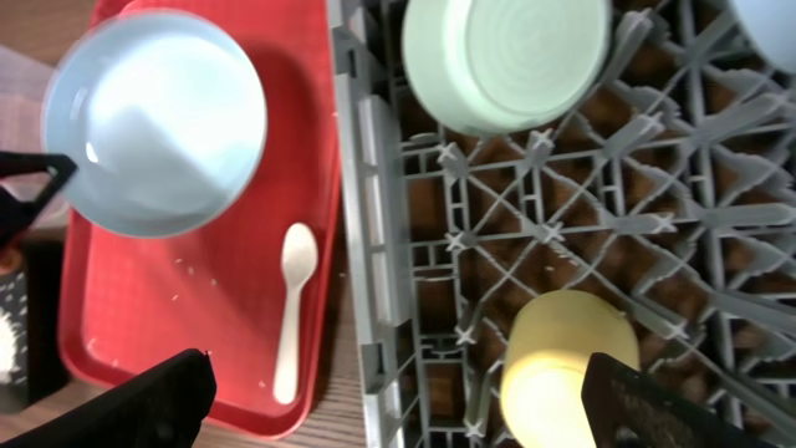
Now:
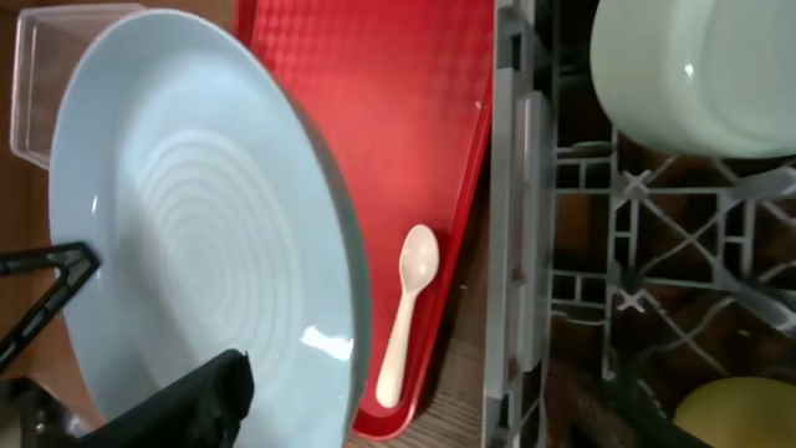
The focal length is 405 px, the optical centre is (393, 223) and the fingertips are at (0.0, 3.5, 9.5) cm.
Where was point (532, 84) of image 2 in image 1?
[371, 89]
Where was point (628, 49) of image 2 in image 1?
[425, 54]
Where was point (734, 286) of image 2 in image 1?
[534, 231]
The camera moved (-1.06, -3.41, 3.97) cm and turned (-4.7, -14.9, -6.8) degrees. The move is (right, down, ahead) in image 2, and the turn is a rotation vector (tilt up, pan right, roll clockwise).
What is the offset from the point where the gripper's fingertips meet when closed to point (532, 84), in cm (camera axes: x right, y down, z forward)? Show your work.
In image 1: (371, 89)
Lens distortion: small, but there's too little parallax to triangulate reliably
Depth ≈ 22.3 cm
Right of the camera = (x − centre x) × depth ÷ focal length = (532 − 393) × 22.3 ÷ 405 = 7.7 cm
Down from the camera = (y − centre y) × depth ÷ focal length = (84 − 223) × 22.3 ÷ 405 = -7.7 cm
From the fingertips = (right, down, depth) − fingertips = (7.7, -7.7, 22.3) − (0.0, 3.5, 9.5) = (7.7, -11.2, 12.8) cm
Between the fingers? no
